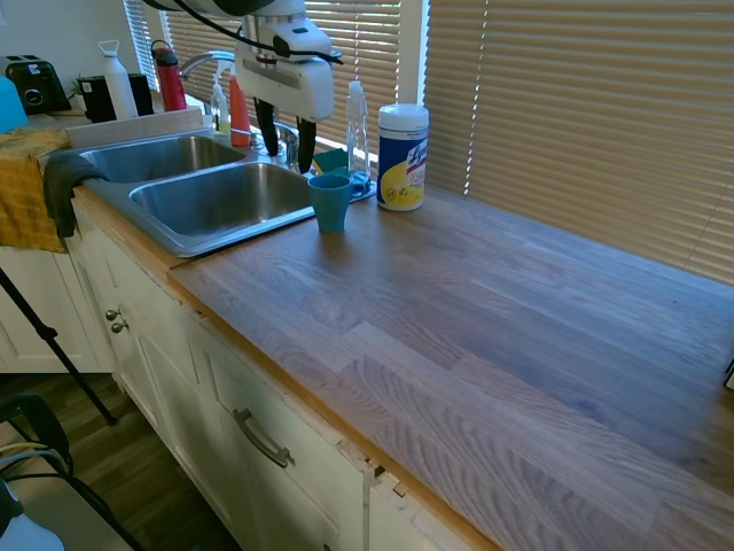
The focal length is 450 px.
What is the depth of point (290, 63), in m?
0.592
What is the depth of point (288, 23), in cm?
58.7
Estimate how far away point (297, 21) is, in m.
0.593
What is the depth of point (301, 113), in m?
0.639
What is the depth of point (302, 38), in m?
0.577
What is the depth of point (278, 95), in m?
0.660
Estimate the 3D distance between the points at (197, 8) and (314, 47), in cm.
14.2
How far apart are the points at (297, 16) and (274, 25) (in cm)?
3.4
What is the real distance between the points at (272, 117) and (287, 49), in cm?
16.7
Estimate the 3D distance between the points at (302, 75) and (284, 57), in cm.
3.1
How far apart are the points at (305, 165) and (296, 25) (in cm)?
19.5
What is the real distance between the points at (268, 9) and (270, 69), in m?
0.090
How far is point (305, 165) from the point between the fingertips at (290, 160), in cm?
4.8
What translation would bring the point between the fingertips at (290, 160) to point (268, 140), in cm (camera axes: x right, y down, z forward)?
-3.6, -3.3, 0.2
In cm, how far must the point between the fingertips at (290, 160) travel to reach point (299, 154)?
5.3
